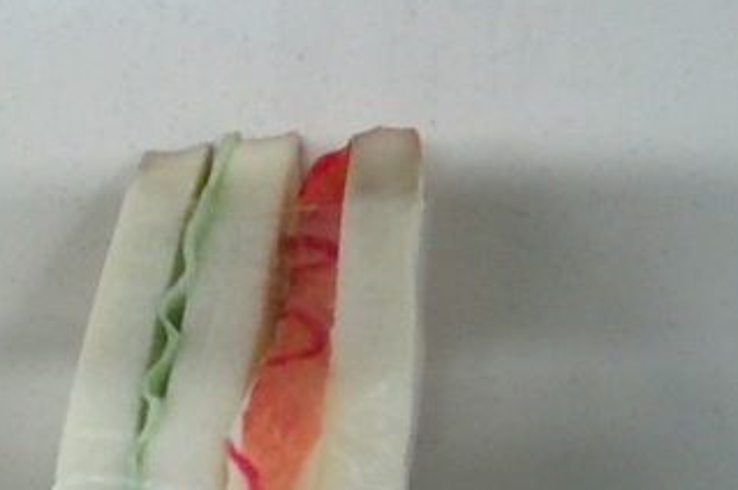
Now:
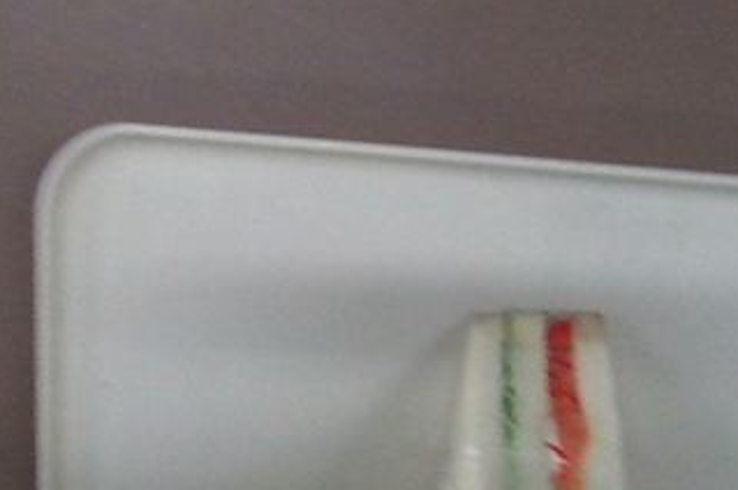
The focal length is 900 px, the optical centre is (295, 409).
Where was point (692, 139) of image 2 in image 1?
out of view
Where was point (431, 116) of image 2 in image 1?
out of view
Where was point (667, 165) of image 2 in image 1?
out of view
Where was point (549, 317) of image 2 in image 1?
[308, 169]
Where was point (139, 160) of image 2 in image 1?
out of view
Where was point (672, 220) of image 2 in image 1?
out of view
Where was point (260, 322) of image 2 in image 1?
out of view
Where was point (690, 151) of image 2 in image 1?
out of view
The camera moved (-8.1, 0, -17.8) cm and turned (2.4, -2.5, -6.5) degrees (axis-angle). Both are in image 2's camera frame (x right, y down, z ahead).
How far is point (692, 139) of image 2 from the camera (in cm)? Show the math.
Same point in image 1: out of view, so can't triangulate
Depth ~ 31.7 cm
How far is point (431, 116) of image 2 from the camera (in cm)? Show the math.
Same point in image 1: out of view, so can't triangulate
Depth ~ 31.9 cm
